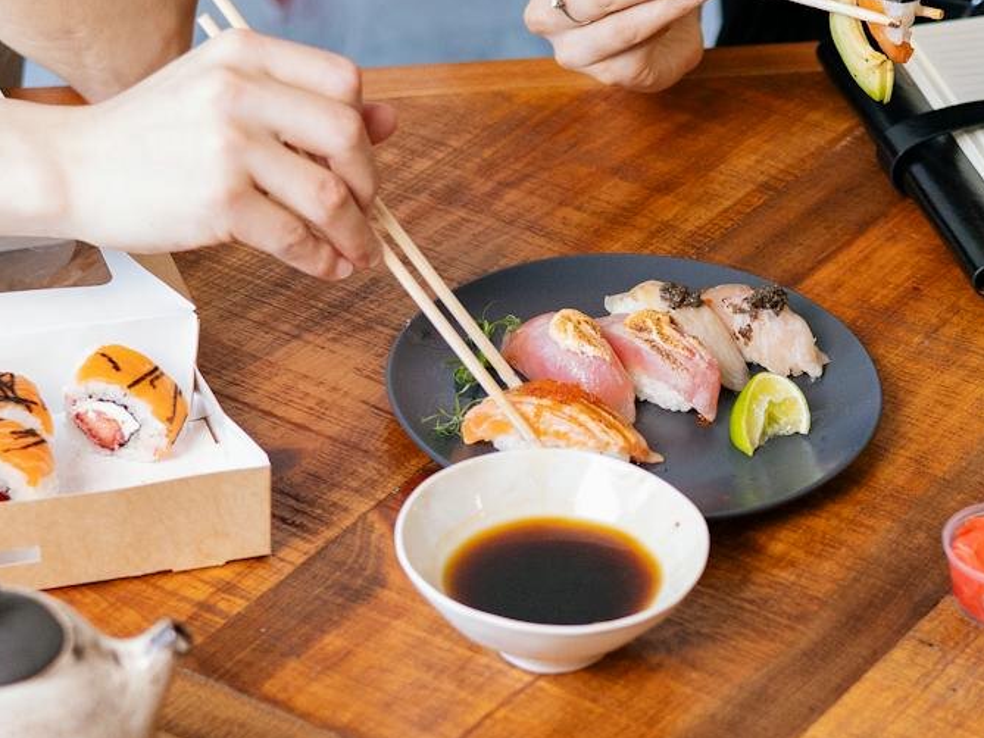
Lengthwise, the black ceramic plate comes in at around 0.18 m.
